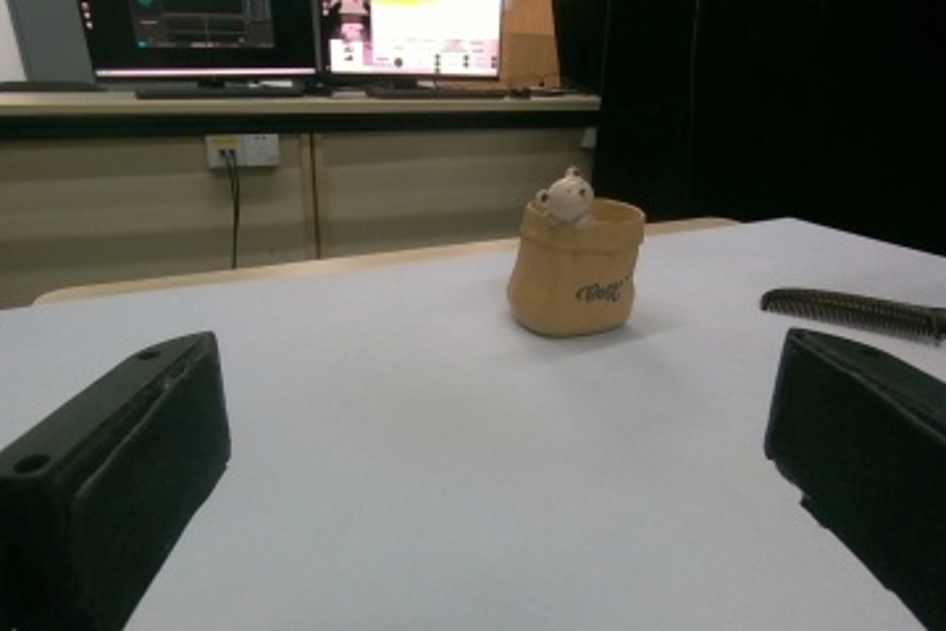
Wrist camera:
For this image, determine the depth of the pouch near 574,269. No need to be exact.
0.36 m.

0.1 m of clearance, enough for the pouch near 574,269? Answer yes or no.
Yes.

